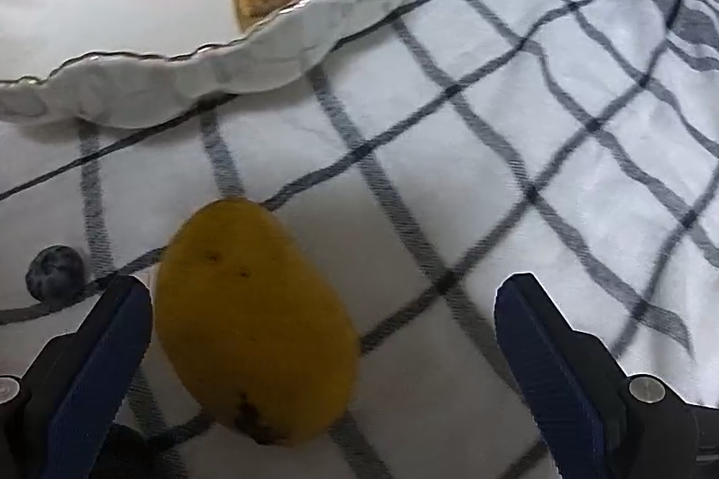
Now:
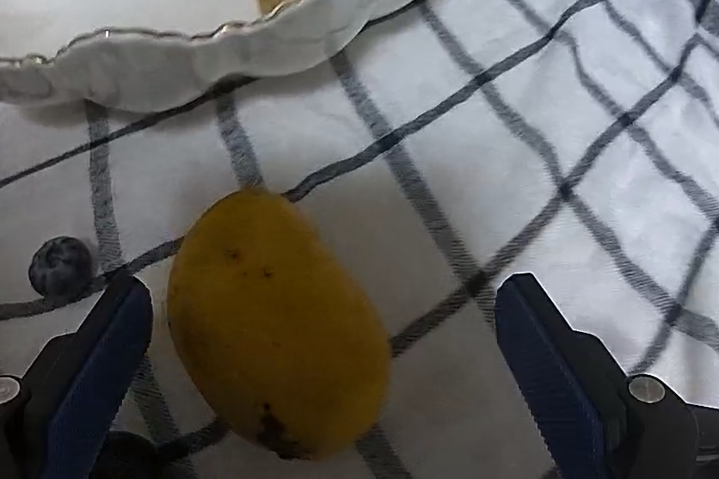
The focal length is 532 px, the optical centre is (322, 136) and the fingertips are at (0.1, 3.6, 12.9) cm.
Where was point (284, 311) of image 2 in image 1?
[259, 309]
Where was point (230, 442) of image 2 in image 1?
[215, 433]
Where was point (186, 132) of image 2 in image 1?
[171, 147]
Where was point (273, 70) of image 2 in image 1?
[250, 87]
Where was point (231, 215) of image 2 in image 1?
[212, 221]
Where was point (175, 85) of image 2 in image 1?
[159, 103]
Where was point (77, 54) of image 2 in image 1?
[68, 76]
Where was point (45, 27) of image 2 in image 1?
[37, 49]
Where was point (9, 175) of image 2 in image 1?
[6, 189]
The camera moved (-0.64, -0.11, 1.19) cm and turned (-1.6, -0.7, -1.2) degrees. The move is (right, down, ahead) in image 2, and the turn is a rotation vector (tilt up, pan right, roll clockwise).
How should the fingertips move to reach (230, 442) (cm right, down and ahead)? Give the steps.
In image 1: (215, 433)
Lens distortion: large, but it mostly cancels out here
Without the rotation = (215, 433) rotated by (1.6, 0.7, 1.2) degrees = (217, 411)
Disparity in y = 411 - 442 = -31 px
Pixels from centre = 411 - 136 = 275 px
Depth = (focal length * move down - pixels from centre * move ahead) / disparity = (532 * (-0.11) - 275 * 1.19) / (-31) = (-58.52 - 327.25) / (-31) = -385.77 / (-31) = 12.4 cm
Right of the camera ~ -2.5 cm
Down from the camera ~ 8.2 cm
From the fingertips = (right, down, depth) - fingertips = (-2.5, 8.2, 12.4) - (0.1, 3.6, 12.9) = (-2.6, 4.6, -0.5) cm
Between the fingers? no
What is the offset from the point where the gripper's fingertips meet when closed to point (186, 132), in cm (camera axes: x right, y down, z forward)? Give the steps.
In image 1: (171, 147)
Lens distortion: small
Without the rotation = (171, 147) rotated by (1.6, 0.7, 1.2) degrees = (178, 129)
Disparity in x = 178 - 186 = -8 px, too small to triangulate
Depth by eye ~ 19.7 cm
Right of the camera ~ -5.2 cm
Down from the camera ~ -0.1 cm
From the fingertips = (right, down, depth) - fingertips = (-5.2, -0.1, 19.7) - (0.1, 3.6, 12.9) = (-5.3, -3.7, 6.8) cm
Between the fingers? no
